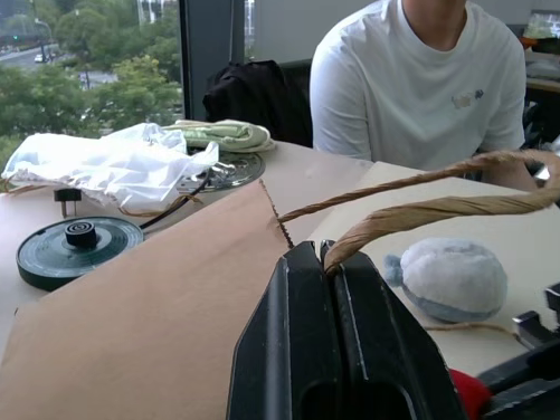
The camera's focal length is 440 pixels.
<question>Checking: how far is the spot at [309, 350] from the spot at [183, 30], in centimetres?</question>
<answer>114.2</answer>
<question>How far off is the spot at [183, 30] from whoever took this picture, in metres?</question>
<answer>1.086</answer>
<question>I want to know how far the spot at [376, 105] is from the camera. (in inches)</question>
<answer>33.7</answer>
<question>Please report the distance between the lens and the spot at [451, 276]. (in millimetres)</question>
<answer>346</answer>
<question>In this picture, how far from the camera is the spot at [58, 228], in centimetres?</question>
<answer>46.3</answer>
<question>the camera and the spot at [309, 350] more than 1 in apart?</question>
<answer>Yes.</answer>
